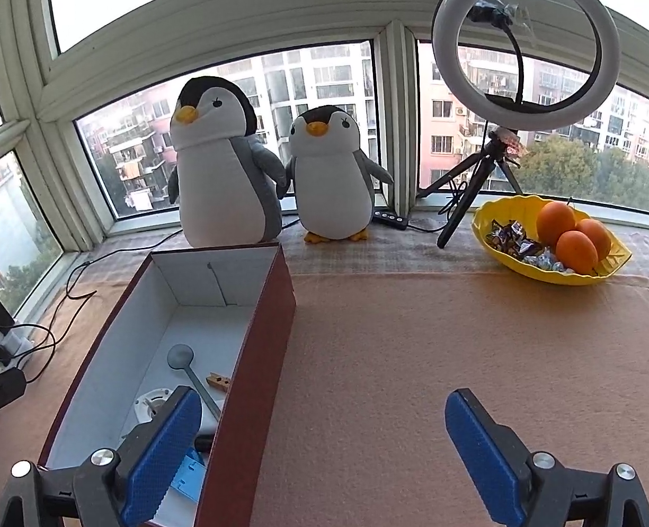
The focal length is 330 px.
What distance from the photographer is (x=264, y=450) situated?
0.278 metres

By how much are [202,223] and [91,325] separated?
0.265m

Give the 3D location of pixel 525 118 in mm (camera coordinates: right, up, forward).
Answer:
(282, 213, 366)

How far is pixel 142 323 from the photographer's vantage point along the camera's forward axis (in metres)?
0.368

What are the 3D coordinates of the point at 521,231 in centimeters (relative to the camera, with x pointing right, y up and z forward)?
(31.4, 5.9, 45.4)

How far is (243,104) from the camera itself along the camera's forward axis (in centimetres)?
44.7

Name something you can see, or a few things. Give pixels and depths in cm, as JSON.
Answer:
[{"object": "tripod", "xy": [474, 186], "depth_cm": 45.2}]

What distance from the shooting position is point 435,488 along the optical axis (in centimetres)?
22.9

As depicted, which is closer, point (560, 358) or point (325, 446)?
point (325, 446)

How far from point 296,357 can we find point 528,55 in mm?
600

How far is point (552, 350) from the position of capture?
318mm

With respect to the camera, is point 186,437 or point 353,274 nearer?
point 186,437

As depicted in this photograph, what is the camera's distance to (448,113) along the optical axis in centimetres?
49.5

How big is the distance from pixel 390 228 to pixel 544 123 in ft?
1.032

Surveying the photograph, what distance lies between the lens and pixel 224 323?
419mm

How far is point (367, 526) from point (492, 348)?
241 millimetres

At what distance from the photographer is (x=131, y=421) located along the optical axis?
30.7cm

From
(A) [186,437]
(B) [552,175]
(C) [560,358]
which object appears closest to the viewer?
(A) [186,437]
